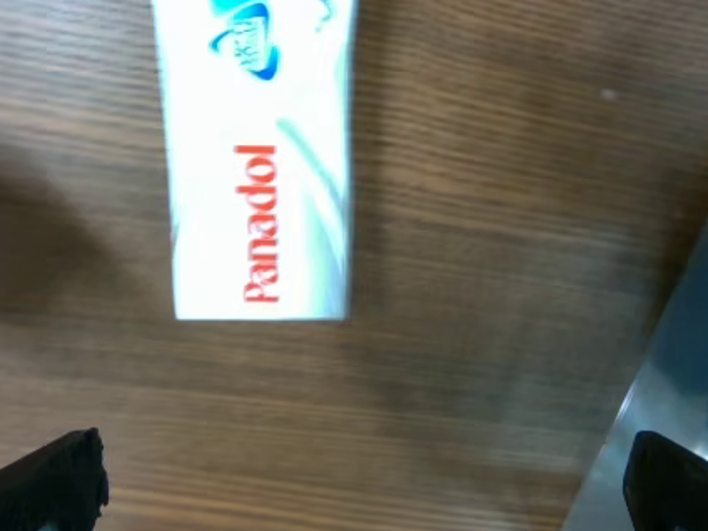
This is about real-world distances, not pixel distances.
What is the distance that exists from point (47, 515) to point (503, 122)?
0.155m

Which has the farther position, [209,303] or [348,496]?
[348,496]

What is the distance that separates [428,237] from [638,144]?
2.99 inches

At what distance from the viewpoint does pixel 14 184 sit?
17.5 centimetres

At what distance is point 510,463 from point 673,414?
0.070 m

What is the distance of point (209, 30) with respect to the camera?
133 mm

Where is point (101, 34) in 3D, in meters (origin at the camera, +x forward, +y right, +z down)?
(0.159, -0.074, -0.068)

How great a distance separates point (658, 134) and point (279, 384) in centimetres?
15.9

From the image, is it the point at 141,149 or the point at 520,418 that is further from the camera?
the point at 520,418

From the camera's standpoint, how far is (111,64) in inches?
6.40

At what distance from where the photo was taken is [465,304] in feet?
0.643

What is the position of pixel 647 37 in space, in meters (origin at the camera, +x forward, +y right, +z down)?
(0.164, 0.091, -0.071)

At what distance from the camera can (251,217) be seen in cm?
15.1

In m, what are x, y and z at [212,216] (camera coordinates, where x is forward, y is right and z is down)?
(0.151, -0.039, -0.014)

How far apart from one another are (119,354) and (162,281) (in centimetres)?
3.5

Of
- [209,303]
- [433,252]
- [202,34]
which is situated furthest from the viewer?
[433,252]

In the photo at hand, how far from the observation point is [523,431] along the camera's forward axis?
0.218 m

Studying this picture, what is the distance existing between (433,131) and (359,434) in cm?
12.1

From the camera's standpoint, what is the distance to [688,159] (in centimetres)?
17.8

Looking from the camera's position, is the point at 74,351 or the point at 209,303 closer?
the point at 209,303

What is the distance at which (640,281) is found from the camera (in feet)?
0.639

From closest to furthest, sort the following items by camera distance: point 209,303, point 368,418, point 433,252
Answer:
1. point 209,303
2. point 433,252
3. point 368,418

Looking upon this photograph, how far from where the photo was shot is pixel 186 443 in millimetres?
214
